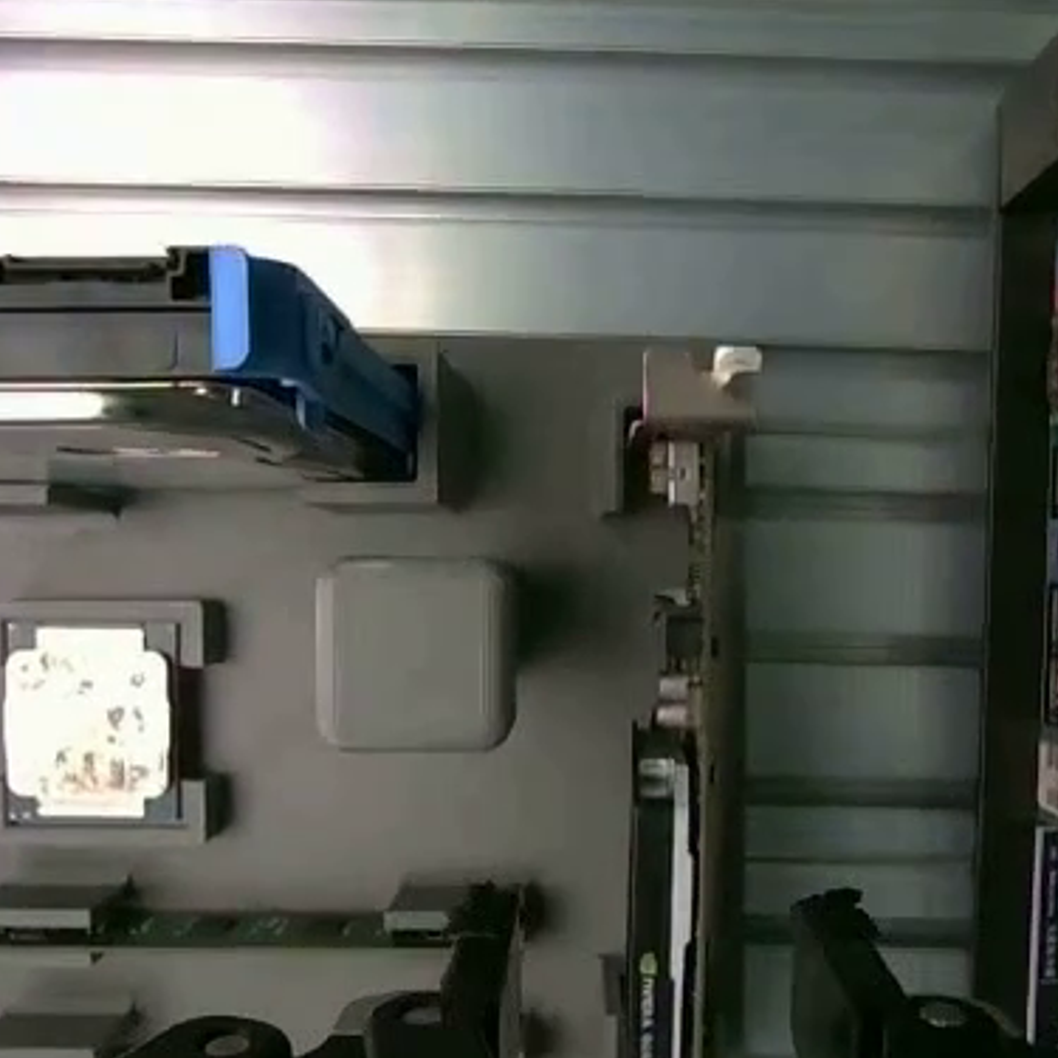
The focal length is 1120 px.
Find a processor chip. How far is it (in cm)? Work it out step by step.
Position in the image: (86, 698)
Edges: (87, 627), (87, 816)
Size in pixels = 816 - 627 = 189 px
Actual size ≈ 5.0 cm
Distance = focal length * actual size / size in pixels = 1120 * 5.0 / 189 = 29.6 cm
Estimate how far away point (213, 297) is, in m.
0.14
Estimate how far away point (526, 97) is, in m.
0.30
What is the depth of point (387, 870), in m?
0.31
